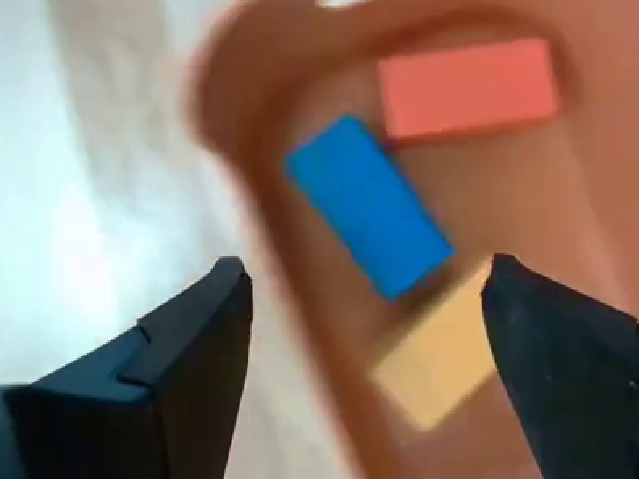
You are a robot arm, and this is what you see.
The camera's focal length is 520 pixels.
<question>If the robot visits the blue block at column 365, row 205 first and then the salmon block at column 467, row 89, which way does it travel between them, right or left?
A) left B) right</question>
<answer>B</answer>
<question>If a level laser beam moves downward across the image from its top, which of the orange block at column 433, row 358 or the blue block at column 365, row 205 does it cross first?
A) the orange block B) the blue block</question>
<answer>B</answer>
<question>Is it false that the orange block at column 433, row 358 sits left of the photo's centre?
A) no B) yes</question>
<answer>B</answer>
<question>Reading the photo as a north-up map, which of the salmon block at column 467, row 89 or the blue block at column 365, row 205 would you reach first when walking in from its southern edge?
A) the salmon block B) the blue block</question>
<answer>B</answer>
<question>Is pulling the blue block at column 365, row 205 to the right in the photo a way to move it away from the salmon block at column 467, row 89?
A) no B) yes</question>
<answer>A</answer>
